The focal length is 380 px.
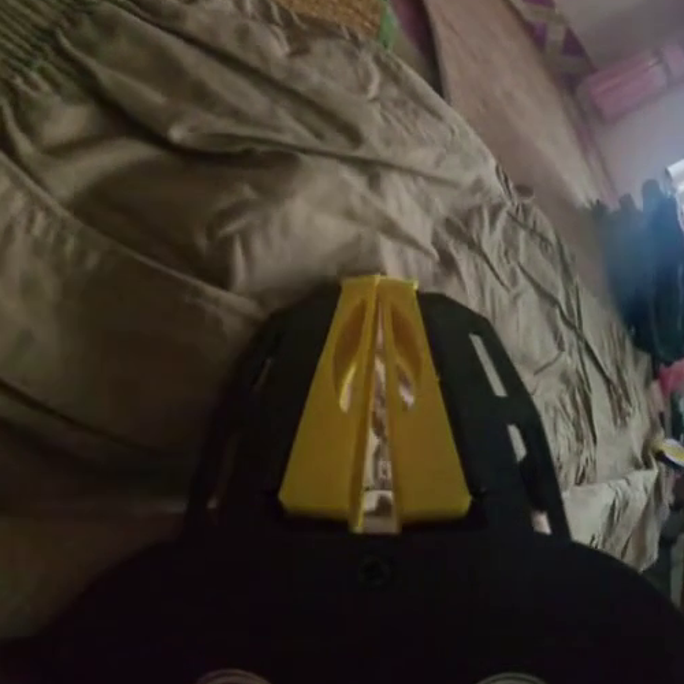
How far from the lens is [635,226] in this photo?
70.5 cm

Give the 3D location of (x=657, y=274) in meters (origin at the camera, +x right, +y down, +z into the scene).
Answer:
(0.690, -0.124, 0.658)

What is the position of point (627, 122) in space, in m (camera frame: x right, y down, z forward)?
(1.519, -1.128, 1.461)

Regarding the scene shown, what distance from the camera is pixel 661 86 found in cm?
126.2

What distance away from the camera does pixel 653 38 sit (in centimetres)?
123.1

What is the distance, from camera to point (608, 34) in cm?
130.3

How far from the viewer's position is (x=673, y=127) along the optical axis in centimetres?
128.5

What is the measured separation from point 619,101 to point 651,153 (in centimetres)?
34.0

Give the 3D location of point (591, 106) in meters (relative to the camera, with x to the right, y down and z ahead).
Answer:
(1.360, -1.258, 1.551)

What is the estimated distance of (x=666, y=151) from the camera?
1.34 meters

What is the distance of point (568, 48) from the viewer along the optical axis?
1.45 m

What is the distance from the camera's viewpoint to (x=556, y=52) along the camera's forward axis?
1.50m

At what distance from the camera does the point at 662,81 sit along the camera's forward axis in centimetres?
123.2
